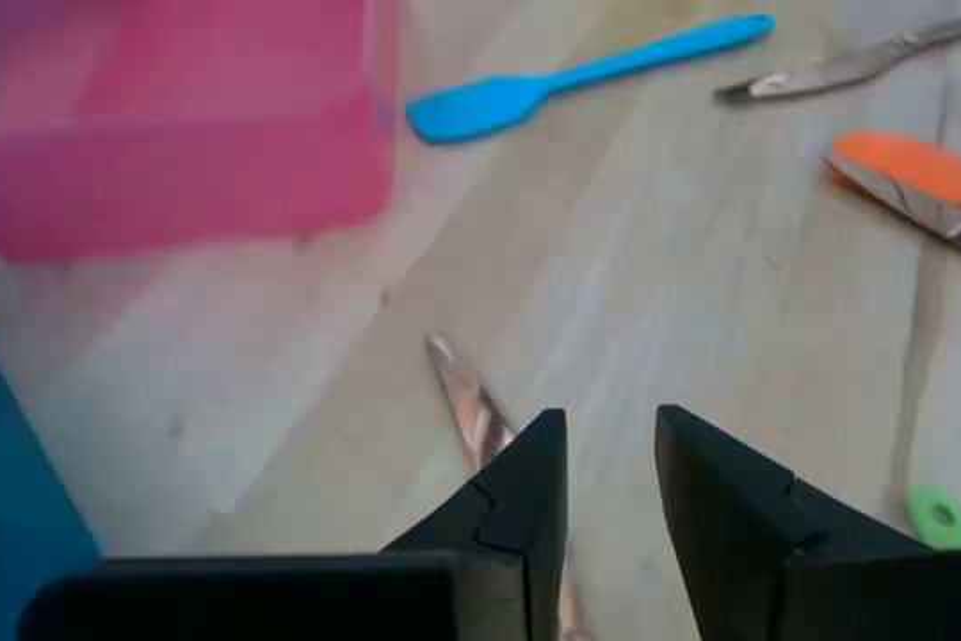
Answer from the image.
Question: Explaining to a person looking back at the camera: is the blue spatula at column 460, row 114 on their right or left relative to the copper knife at column 862, row 63?
Answer: right

Question: If someone pokes the left side of the blue spatula at column 460, row 114 from the camera's perspective, does it slide farther or closer with respect to the copper knife at column 862, row 63?
Answer: closer

